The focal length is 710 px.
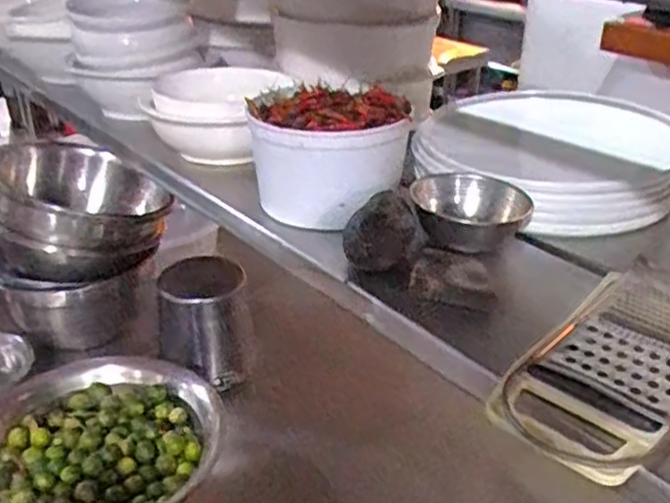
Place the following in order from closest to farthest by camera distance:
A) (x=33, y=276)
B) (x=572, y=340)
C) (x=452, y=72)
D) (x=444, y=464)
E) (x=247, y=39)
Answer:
(x=572, y=340)
(x=444, y=464)
(x=33, y=276)
(x=247, y=39)
(x=452, y=72)

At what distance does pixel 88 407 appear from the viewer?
0.85m

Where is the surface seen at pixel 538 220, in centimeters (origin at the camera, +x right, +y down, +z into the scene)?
(20.7, -3.1, 72.5)

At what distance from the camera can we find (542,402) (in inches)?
18.82

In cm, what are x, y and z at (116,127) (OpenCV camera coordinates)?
(-32.8, -18.6, 106.9)

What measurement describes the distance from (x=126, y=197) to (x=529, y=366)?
0.81 m

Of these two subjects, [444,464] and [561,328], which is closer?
[561,328]

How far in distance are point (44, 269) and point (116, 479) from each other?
33.5cm

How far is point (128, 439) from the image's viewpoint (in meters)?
0.82

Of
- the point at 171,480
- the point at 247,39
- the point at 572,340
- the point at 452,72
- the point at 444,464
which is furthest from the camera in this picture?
the point at 452,72

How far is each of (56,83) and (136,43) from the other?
257mm

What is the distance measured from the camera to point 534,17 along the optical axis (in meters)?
2.56

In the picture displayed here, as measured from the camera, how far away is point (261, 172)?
77.0 cm

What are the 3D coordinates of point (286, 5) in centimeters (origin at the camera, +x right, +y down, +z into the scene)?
(-5.7, -29.0, 84.2)

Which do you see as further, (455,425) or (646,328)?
(455,425)

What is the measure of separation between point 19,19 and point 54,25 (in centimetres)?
6.2

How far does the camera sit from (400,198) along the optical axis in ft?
2.17

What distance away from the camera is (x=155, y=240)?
3.275 feet

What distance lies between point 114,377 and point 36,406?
0.10 metres

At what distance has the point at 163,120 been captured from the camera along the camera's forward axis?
83.0cm

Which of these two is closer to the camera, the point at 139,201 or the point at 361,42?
the point at 361,42

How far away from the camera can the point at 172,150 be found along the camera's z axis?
855 mm

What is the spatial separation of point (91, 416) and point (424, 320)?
17.45 inches
